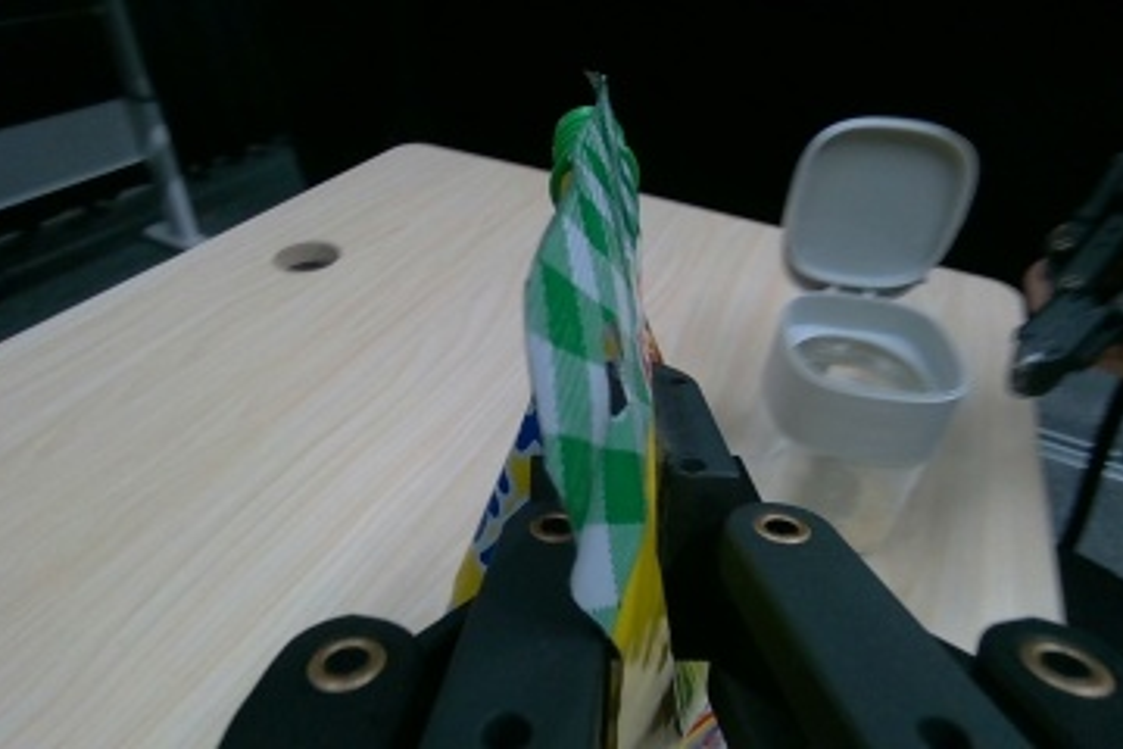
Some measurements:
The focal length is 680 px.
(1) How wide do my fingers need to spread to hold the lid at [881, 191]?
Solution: Around 8 cm
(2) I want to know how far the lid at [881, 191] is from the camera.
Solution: Around 30 cm
